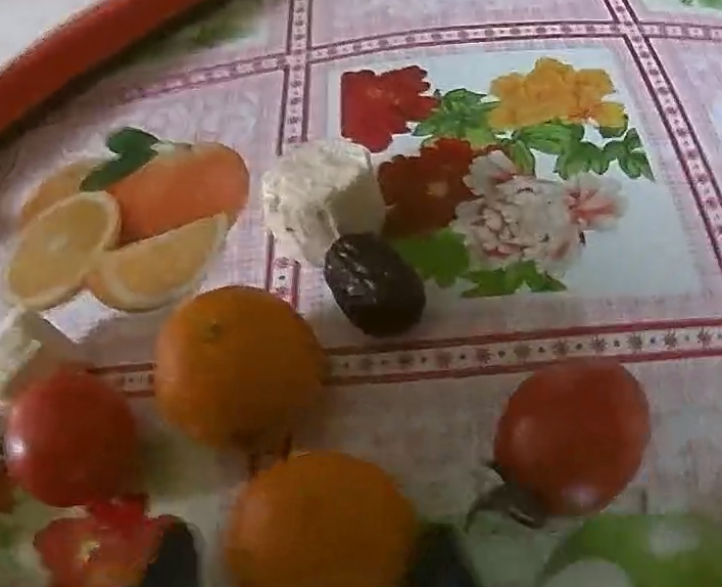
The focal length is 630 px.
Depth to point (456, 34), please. 21 cm.
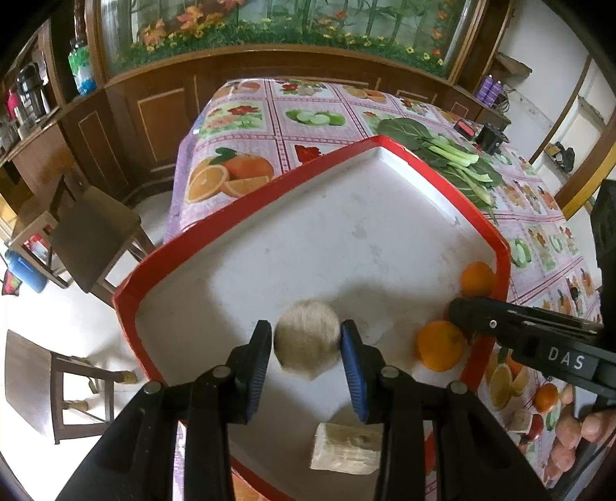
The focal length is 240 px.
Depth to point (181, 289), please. 14 cm.
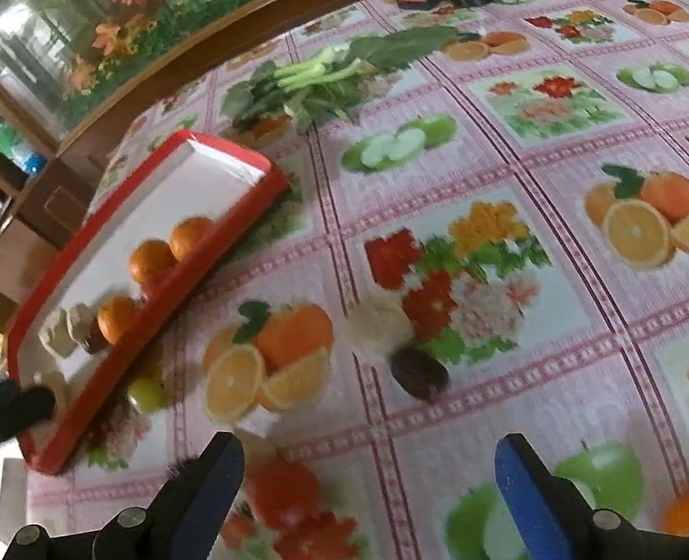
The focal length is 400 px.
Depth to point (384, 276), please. 21 cm.
